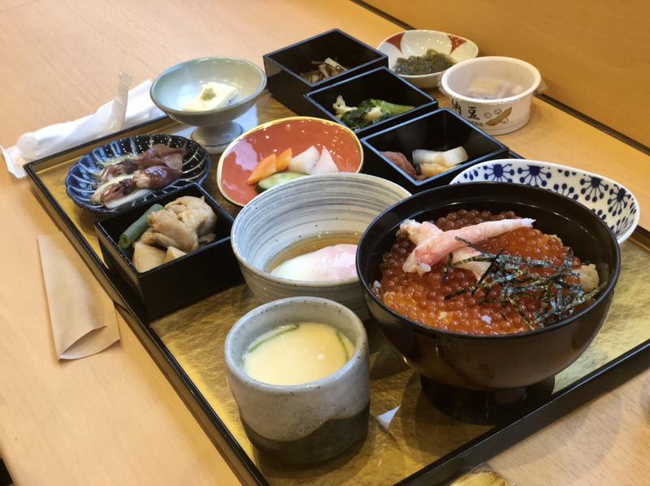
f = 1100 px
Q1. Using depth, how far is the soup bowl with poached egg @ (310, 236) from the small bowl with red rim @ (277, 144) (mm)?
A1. 120 mm

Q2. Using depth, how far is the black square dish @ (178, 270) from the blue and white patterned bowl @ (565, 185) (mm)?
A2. 241 mm

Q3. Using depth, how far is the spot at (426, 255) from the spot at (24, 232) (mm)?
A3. 323 mm

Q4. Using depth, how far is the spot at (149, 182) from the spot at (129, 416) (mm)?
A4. 186 mm

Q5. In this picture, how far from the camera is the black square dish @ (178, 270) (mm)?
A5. 650 mm

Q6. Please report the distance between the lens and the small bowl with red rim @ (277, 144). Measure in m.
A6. 0.777 m

